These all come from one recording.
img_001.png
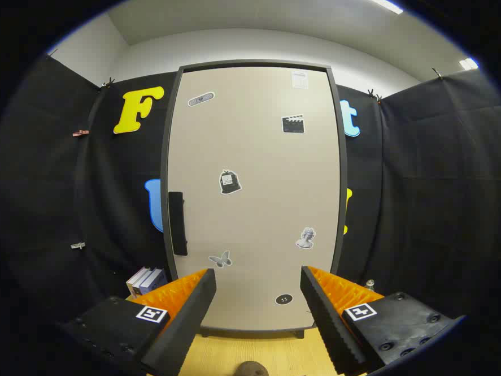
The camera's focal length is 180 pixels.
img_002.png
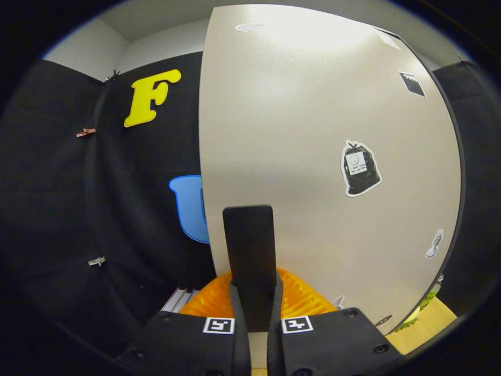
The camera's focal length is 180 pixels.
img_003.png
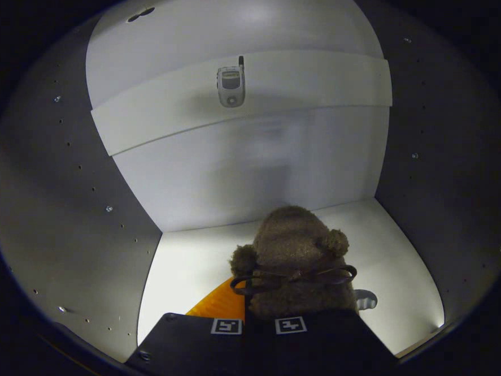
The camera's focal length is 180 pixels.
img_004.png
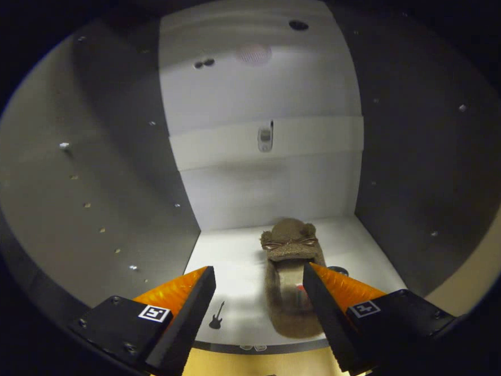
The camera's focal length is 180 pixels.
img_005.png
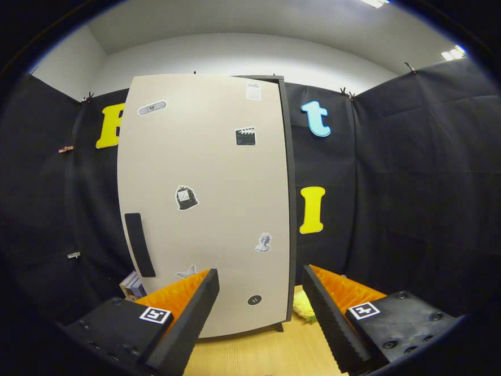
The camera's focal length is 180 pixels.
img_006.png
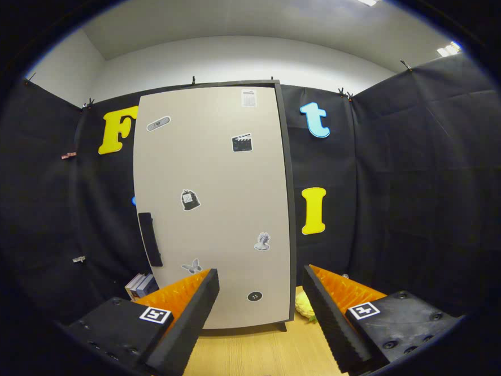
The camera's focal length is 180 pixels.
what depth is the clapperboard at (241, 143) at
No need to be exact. Approx. 0.42 m.
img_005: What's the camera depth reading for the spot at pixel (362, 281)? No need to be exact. Approx. 0.85 m.
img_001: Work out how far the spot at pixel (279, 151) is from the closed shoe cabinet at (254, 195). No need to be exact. Approx. 0.11 m.
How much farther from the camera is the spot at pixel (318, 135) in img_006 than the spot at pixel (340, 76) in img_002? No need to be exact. 0.88 m.
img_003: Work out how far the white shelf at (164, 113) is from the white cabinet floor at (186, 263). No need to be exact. Approx. 0.20 m.
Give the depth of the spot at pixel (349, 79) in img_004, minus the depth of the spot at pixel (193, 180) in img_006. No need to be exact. -0.17 m.
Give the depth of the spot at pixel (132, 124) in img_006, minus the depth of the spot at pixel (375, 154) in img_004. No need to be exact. 0.61 m.
